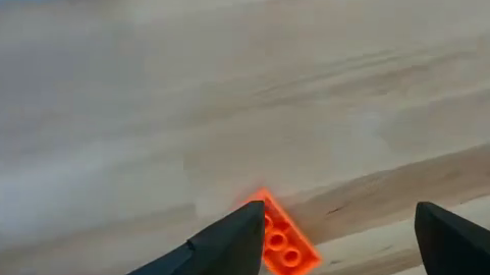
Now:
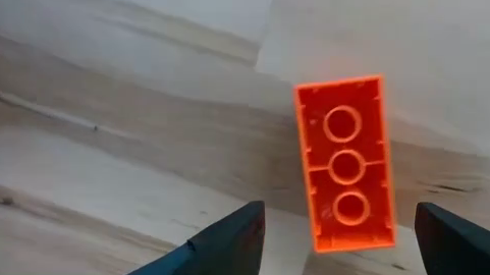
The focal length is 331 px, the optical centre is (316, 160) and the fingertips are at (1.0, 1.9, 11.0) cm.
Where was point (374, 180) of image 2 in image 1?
[293, 238]
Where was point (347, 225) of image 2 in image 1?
[294, 266]
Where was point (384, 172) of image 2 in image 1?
[295, 232]
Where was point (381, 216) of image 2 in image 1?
[307, 251]
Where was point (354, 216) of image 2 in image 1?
[294, 260]
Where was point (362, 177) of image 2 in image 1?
[287, 240]
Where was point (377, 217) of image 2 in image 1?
[305, 253]
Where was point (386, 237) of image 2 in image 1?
[316, 260]
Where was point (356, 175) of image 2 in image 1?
[283, 242]
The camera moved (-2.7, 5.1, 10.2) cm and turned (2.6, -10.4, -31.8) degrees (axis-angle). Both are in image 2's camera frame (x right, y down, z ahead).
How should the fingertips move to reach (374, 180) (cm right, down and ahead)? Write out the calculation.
Same point in image 1: (293, 238)
Lens distortion: small
Without the rotation = (293, 238) rotated by (-2.6, 10.4, 31.8) degrees = (308, 245)
Parallax in x = 308 - 374 = -66 px
Pixels from centre = 308 - 316 = -8 px
Depth = (focal length * move right - pixels from centre * move ahead) / parallax = (331 * (-2.7) - (-8) * 10.2) / (-66) = (-893.7 - (-81.6)) / (-66) = -812.1 / (-66) = 12.3 cm
Right of the camera = (x - centre x) * depth / focal length = (374 - 316) * 12.3 / 331 = 2.2 cm
Down from the camera = (y - centre y) * depth / focal length = (180 - 160) * 12.3 / 331 = 0.7 cm
Offset = (right, down, depth) - fingertips = (2.2, 0.7, 12.3) - (1.0, 1.9, 11.0) = (1.2, -1.2, 1.3) cm
If I closed now, would that point be between the fingertips? no
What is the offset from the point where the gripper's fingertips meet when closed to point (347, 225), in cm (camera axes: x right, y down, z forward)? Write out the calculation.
Same point in image 1: (294, 266)
Lens distortion: small
Without the rotation = (294, 266) rotated by (-2.6, 10.4, 31.8) degrees = (294, 269)
Parallax in x = 294 - 347 = -53 px
Pixels from centre = 294 - 316 = -22 px
Depth = (focal length * move right - pixels from centre * move ahead) / parallax = (331 * (-2.7) - (-22) * 10.2) / (-53) = (-893.7 - (-224.4)) / (-53) = -669.3 / (-53) = 12.6 cm
Right of the camera = (x - centre x) * depth / focal length = (347 - 316) * 12.6 / 331 = 1.2 cm
Down from the camera = (y - centre y) * depth / focal length = (225 - 160) * 12.6 / 331 = 2.5 cm
Offset = (right, down, depth) - fingertips = (1.2, 2.5, 12.6) - (1.0, 1.9, 11.0) = (0.2, 0.6, 1.6) cm
If I closed now, would that point be between the fingertips? maybe
